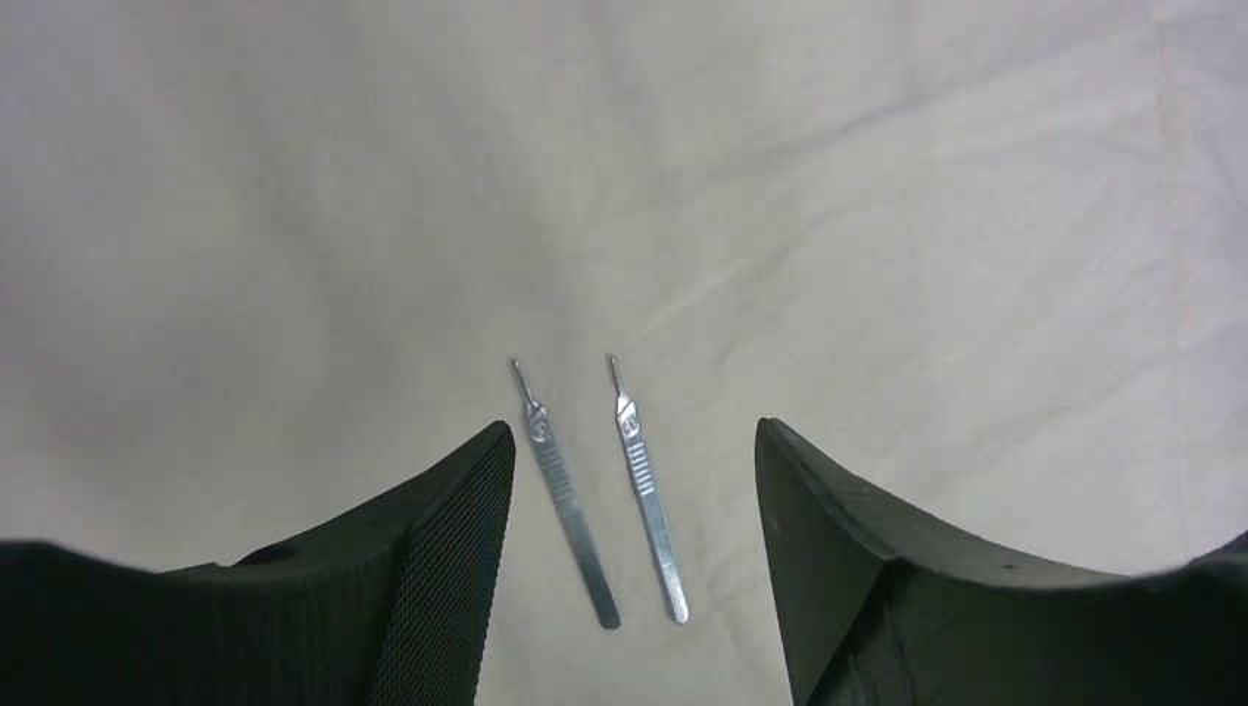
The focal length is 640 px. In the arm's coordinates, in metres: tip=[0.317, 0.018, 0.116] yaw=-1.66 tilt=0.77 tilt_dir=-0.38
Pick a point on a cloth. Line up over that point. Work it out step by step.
Cloth: at (873, 209)
Going straight down, the gripper lands at: (565, 368)
Gap right in the image ≈ 0.132 m
Gap up in the image ≈ 0.062 m
Image right, in the arm's axes = (cos(yaw), sin(yaw)) = (cos(-1.66), sin(-1.66)) = (-0.089, -0.996)
Image up, in the arm's axes = (-sin(yaw), cos(yaw)) = (0.996, -0.089)
Move = gap right × image right + gap up × image up = 0.132 × (-0.089, -0.996) + 0.062 × (0.996, -0.089) = (0.050, -0.137) m
New position = tip + move = (0.317, 0.018) + (0.050, -0.137) = (0.367, -0.119) m
Length of the move = √(0.050² + (-0.137)²) = 0.146 m
Lined up already (within 0.02 m)? 0.146 ≥ 0.02, so no
